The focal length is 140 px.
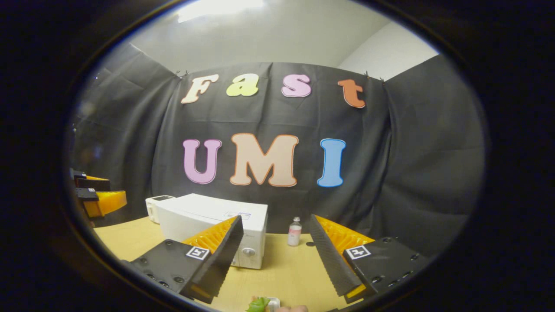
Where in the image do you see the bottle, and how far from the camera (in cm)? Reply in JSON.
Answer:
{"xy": [295, 232], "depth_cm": 60.7}

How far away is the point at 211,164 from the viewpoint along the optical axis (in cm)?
77.4

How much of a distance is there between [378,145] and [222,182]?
100.8 centimetres

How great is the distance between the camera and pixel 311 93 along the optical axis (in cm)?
79.4

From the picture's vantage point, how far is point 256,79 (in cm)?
80.8

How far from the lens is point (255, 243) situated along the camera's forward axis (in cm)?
36.8

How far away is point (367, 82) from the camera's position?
30.67 inches

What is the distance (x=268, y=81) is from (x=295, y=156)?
605 mm

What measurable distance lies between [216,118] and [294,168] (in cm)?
59.8

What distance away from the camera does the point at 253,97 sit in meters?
0.80

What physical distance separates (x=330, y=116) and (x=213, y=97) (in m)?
0.79

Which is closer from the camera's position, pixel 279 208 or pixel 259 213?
pixel 259 213

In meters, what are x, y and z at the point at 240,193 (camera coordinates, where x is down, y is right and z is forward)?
(0.222, -0.219, 0.762)

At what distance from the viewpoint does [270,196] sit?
2.485 feet

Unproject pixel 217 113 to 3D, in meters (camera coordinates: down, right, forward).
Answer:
(-0.334, -0.393, 0.793)

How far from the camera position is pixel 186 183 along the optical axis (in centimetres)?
74.4

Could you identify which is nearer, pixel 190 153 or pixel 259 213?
pixel 259 213
